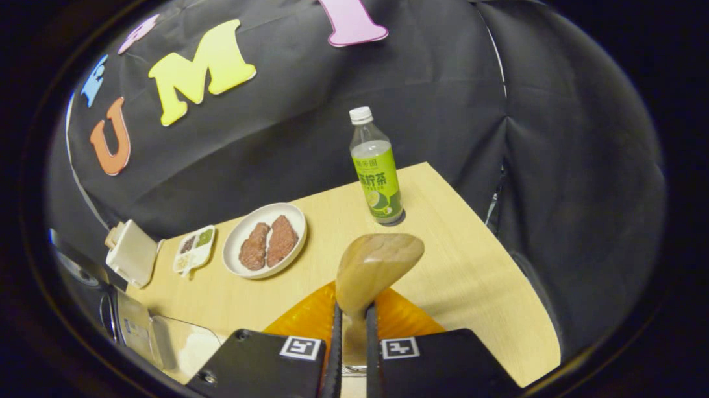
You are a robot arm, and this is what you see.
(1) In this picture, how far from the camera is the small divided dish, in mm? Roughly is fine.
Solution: About 422 mm.
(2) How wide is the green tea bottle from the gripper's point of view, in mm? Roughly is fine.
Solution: About 58 mm.
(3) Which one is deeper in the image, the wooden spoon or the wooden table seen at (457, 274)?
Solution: The wooden table.
